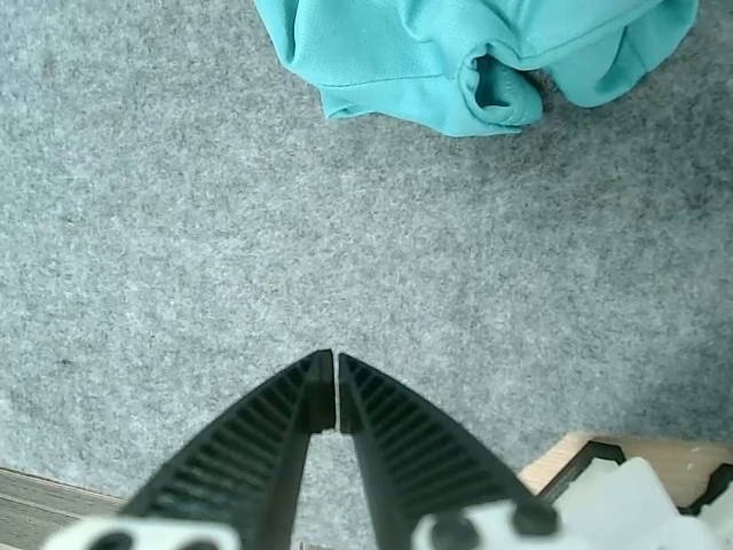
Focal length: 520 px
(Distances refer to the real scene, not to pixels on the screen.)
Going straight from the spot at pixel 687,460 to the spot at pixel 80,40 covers 34.9 cm.
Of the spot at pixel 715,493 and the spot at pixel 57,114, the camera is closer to the spot at pixel 715,493.
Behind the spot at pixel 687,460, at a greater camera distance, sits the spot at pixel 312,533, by 4.6 cm.
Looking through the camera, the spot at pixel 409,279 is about 24.0 cm away.
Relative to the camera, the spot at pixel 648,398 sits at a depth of 22.3 cm.
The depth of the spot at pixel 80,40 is 25.9 cm.
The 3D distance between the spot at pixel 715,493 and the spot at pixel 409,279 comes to 16.2 cm.
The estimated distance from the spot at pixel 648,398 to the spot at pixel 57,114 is 31.6 cm.
